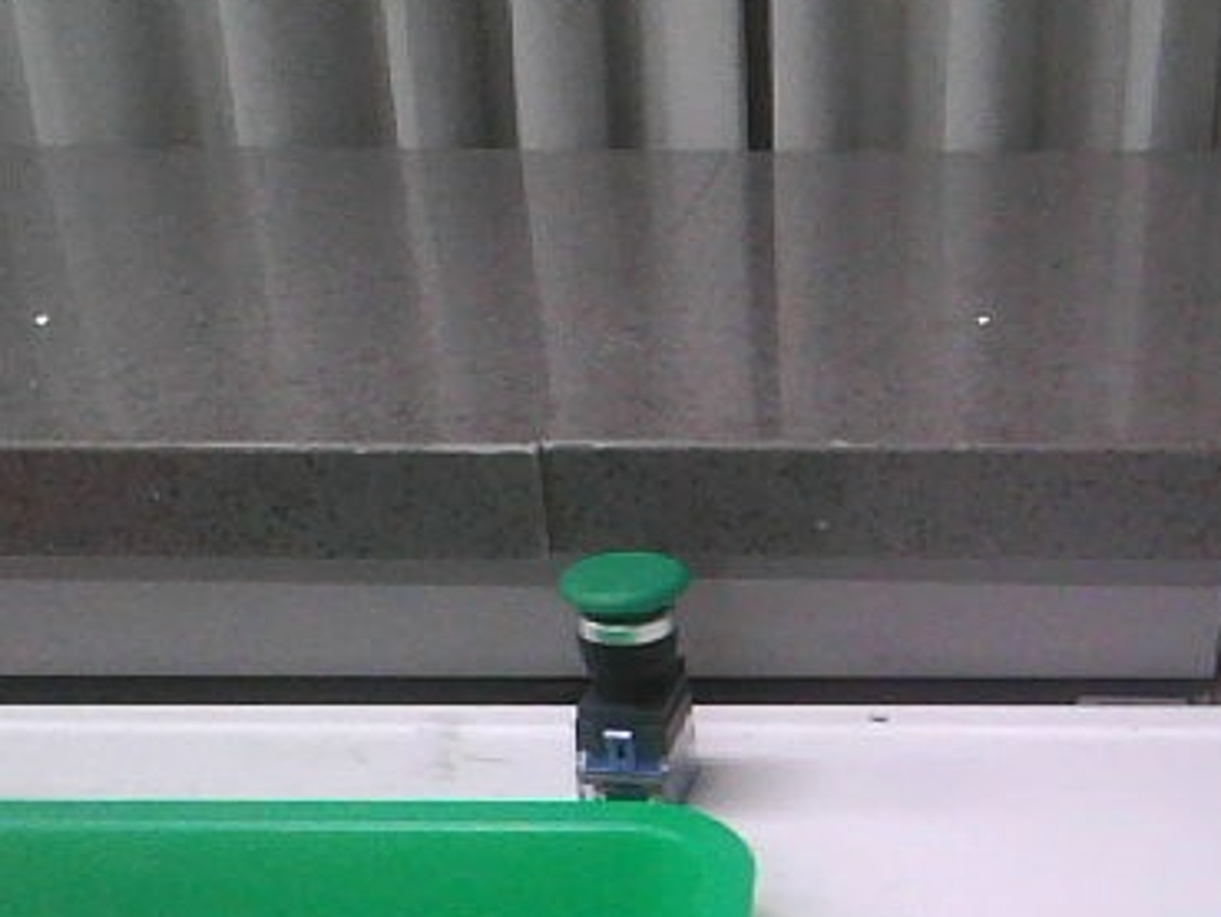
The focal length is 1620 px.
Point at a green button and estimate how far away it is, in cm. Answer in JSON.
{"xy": [617, 584], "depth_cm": 47.6}
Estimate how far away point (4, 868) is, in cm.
43.9
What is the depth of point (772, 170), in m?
1.008
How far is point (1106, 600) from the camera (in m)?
0.565
